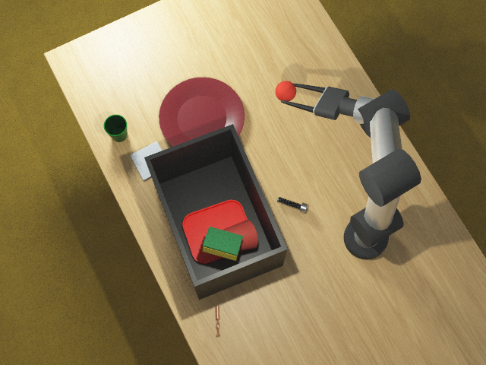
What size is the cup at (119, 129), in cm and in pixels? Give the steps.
Actual size ~ 8.0 cm
Opposite edges: (107, 117), (126, 136)
Apparent size = sqrt((126 - 107)**2 + (136 - 117)**2) = 27 px
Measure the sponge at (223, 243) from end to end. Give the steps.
Actual size ~ 9.6 cm
Opposite edges: (205, 238), (239, 248)
Apparent size = sqrt((239 - 205)**2 + (248 - 238)**2) = 35 px
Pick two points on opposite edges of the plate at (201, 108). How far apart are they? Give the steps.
Actual size ~ 25.9 cm
Opposite edges: (158, 116), (242, 102)
Apparent size = sqrt((242 - 158)**2 + (116 - 102)**2) = 85 px
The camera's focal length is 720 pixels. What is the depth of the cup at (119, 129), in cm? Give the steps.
Depth = focal length * actual size / apparent size = 720 * 8.0 / 27 = 213.3 cm
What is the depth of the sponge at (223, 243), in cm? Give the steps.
Depth = focal length * actual size / apparent size = 720 * 9.6 / 35 = 197.5 cm
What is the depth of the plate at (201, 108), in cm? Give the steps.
Depth = focal length * actual size / apparent size = 720 * 25.9 / 85 = 219.4 cm
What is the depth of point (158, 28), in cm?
232.4
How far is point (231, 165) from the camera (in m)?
2.178
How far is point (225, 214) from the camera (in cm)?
212.7
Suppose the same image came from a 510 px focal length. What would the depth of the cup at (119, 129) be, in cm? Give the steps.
Depth = focal length * actual size / apparent size = 510 * 8.0 / 27 = 151.1 cm
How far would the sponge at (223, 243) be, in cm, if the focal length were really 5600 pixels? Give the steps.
Depth = focal length * actual size / apparent size = 5600 * 9.6 / 35 = 1536.0 cm
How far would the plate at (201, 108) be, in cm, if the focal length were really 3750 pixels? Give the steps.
Depth = focal length * actual size / apparent size = 3750 * 25.9 / 85 = 1142.6 cm
